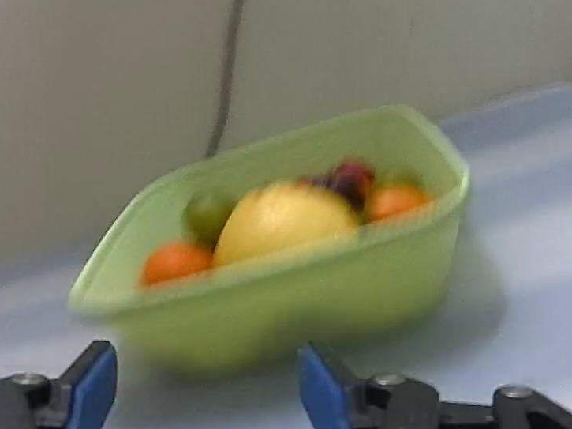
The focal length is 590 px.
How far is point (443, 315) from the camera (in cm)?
22.2
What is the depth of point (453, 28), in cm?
42.5
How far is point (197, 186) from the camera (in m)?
0.370
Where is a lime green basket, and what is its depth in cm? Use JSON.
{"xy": [226, 319], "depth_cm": 21.9}
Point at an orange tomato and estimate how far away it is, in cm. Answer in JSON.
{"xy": [387, 201], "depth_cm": 22.9}
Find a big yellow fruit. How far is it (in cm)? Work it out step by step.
Location: (287, 216)
Edge pixels: (222, 230), (347, 203)
Size in pixels = √((347 − 222)² + (230 − 203)²) = 128 px
Real size ≈ 5.2 cm
Distance from the camera = focal length × real size ÷ size in pixels = 590 × 5.2 ÷ 128 = 24.0 cm
